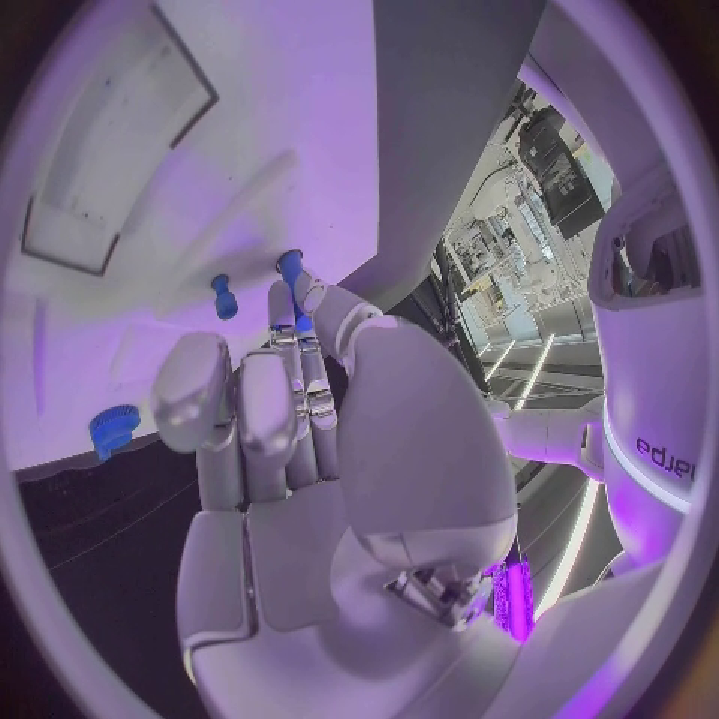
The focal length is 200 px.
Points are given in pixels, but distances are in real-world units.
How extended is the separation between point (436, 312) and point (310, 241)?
671 mm

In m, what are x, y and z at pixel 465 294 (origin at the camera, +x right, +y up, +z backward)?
(1.932, 0.894, -3.093)

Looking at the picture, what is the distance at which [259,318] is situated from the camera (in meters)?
0.19

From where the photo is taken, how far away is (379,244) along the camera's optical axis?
8.98 inches

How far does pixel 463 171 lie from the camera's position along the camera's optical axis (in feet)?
0.57

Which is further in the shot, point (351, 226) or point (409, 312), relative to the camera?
point (409, 312)

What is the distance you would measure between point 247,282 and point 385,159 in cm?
12.1

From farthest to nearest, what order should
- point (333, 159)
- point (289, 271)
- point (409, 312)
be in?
point (409, 312) > point (289, 271) > point (333, 159)

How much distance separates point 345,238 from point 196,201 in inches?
5.07

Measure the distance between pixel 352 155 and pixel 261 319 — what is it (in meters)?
0.14

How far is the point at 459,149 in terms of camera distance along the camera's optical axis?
0.447ft

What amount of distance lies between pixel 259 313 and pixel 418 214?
202 millimetres

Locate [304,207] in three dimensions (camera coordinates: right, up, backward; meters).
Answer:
(-0.029, 0.076, -0.111)

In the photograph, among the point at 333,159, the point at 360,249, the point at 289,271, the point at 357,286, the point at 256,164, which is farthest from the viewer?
the point at 357,286

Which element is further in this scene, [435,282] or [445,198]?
[435,282]

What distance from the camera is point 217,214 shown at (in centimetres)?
7.6

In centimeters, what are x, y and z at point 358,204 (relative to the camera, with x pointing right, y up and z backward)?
(0.5, 9.7, -14.2)

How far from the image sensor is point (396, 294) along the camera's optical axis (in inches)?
20.78

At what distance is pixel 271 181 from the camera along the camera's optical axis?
8.3 centimetres

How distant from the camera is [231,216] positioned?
0.268 ft

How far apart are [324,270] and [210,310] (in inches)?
4.31

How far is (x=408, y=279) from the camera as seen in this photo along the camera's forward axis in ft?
1.54

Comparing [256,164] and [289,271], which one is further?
[289,271]
